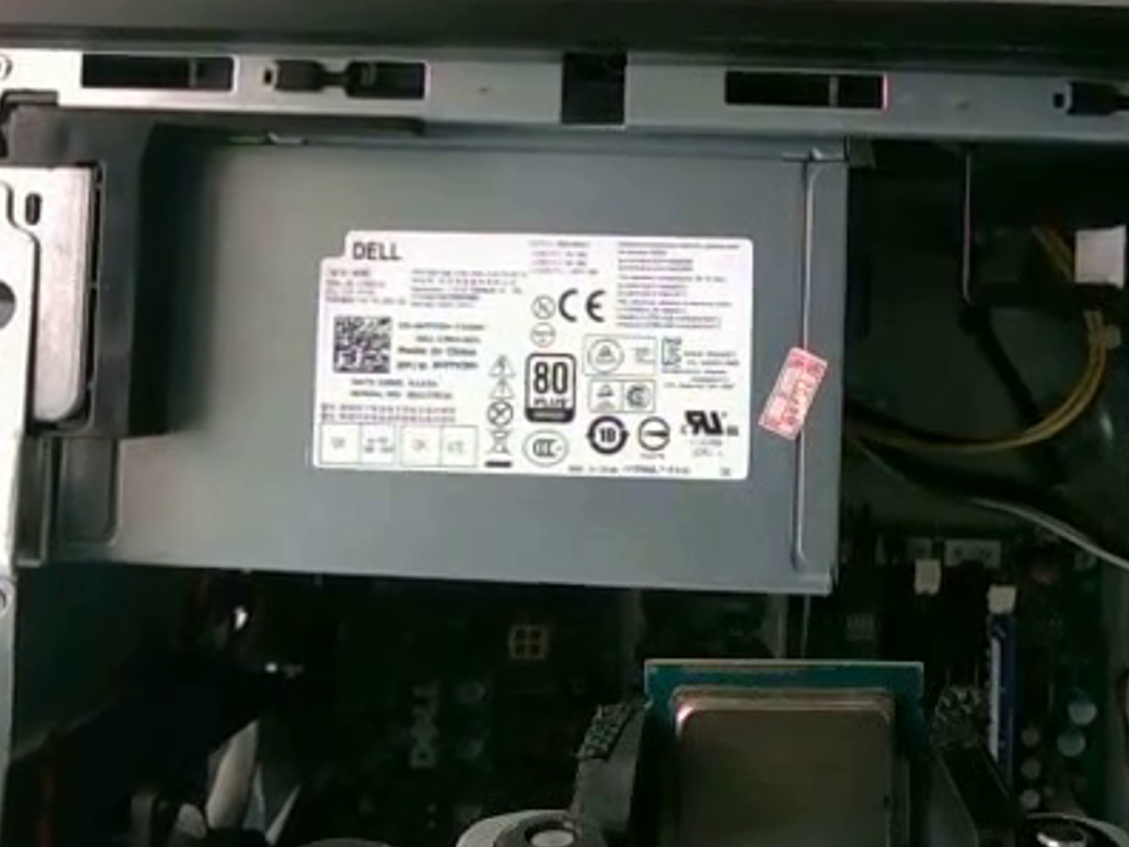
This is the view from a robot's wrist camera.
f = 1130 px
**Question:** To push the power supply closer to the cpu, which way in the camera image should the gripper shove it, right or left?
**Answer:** Right.

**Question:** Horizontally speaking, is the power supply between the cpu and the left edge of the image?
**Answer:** Yes.

